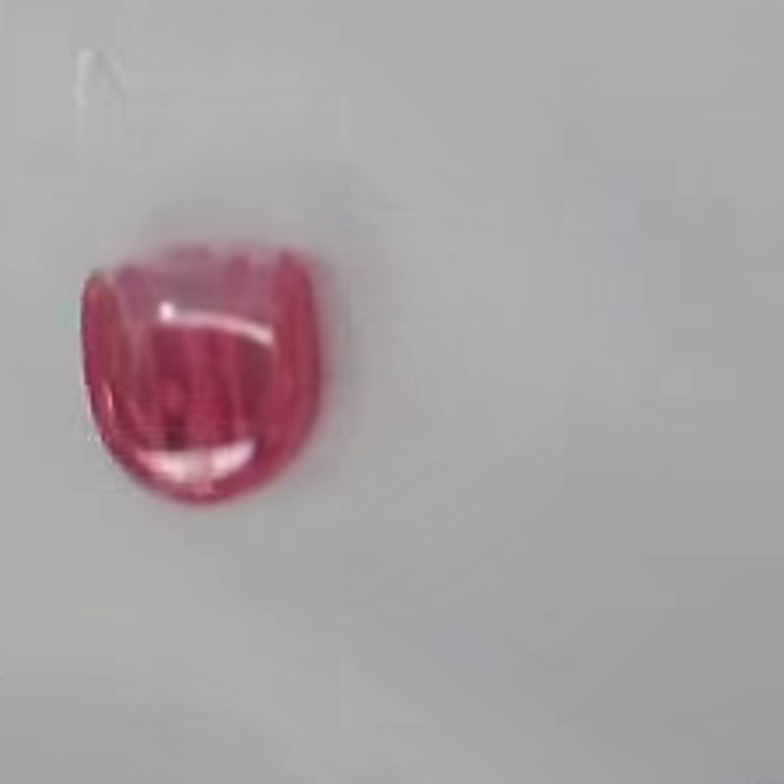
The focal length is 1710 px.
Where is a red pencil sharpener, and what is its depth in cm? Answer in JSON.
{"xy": [204, 365], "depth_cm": 27.4}
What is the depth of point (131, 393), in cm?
27.6
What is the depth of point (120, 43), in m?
0.285
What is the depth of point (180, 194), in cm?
28.6
